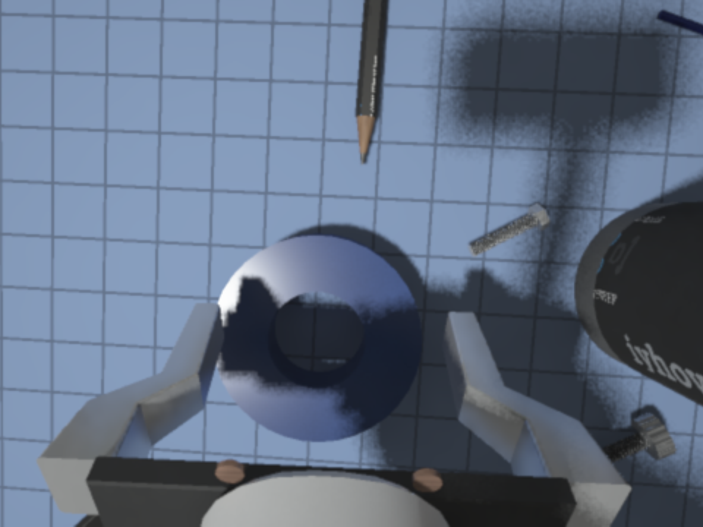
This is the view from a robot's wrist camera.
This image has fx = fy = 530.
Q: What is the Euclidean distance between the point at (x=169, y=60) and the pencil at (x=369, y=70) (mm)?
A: 70mm
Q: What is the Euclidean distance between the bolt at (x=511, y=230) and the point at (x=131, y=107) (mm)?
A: 139mm
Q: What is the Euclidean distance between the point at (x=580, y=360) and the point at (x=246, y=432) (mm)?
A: 123mm
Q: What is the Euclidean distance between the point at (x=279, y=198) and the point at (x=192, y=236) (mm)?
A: 34mm
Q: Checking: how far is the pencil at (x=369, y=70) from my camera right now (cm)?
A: 17.6cm
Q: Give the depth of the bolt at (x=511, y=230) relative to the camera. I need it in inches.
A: 7.2in
